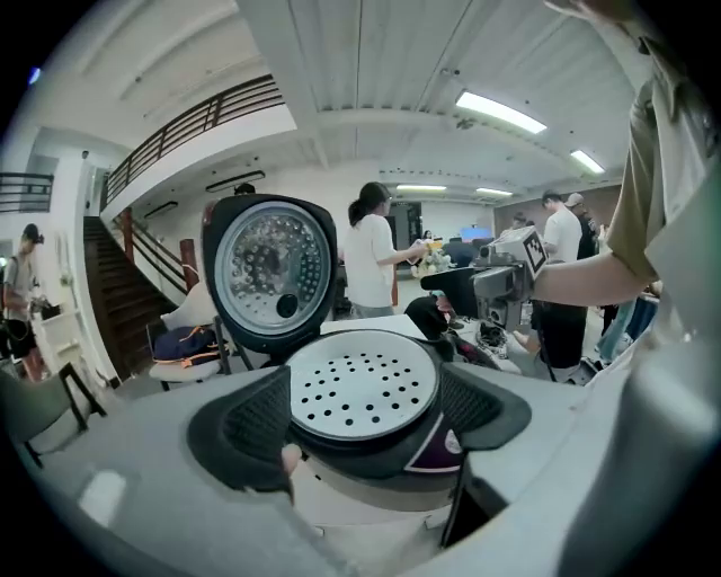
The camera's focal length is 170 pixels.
What distance separates the spot at pixel (466, 380) from the camera? Answer in a sentence. Answer: The distance from the camera to the spot at pixel (466, 380) comes out to 5.8 cm.
What distance separates the spot at pixel (302, 144) from the camera? Answer in a sentence. Answer: The distance from the camera to the spot at pixel (302, 144) comes out to 211.6 cm.
What distance separates the spot at pixel (325, 349) from the camera? Answer in a sentence. Answer: The distance from the camera to the spot at pixel (325, 349) comes out to 32.1 cm.
What distance separates the spot at pixel (483, 292) from the camera? Answer in a sentence. Answer: The distance from the camera to the spot at pixel (483, 292) comes out to 18.4 cm.
What distance separates the spot at pixel (404, 357) from the camera? Answer in a sentence. Answer: The distance from the camera to the spot at pixel (404, 357) comes out to 29.2 cm.
What distance separates the spot at pixel (350, 163) from the camera? Answer in a sentence. Answer: The distance from the camera to the spot at pixel (350, 163) comes out to 275.0 cm.
How far is the spot at pixel (267, 375) from where the picture was taken? Answer in a sentence. Answer: Seen from the camera, the spot at pixel (267, 375) lies at a depth of 6.7 cm.
